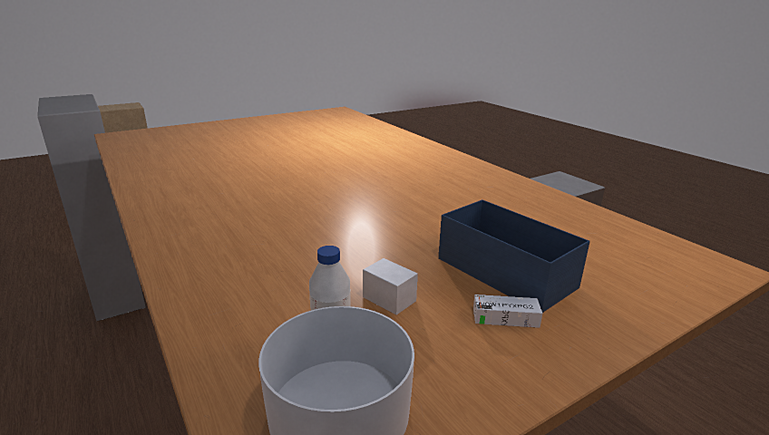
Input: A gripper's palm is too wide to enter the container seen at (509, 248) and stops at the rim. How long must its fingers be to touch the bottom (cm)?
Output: 9 centimeters.
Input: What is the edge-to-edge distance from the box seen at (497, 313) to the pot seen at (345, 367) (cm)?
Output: 18 centimeters.
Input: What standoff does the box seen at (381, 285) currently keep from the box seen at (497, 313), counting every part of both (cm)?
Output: 9 centimeters.
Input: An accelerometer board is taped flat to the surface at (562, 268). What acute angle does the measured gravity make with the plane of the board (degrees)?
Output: 0°.
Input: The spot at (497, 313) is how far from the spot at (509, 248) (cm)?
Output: 12 centimeters.
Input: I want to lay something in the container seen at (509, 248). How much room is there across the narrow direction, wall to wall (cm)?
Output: 12 centimeters.
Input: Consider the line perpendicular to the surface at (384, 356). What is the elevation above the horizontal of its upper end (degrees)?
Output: 2°.
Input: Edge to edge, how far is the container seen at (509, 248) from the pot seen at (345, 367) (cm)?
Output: 28 centimeters.
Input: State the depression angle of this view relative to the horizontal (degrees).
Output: 25°.
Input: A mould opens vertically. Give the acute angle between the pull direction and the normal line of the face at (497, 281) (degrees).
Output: 90°.
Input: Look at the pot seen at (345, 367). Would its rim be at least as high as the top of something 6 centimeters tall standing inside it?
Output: Yep.
